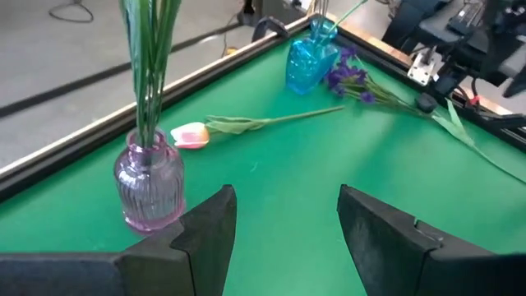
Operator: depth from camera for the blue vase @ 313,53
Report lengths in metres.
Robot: Roughly 0.447 metres.
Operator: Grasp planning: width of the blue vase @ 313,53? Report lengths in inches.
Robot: Roughly 3.2 inches.
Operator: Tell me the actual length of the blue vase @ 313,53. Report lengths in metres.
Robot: Roughly 0.126 metres.
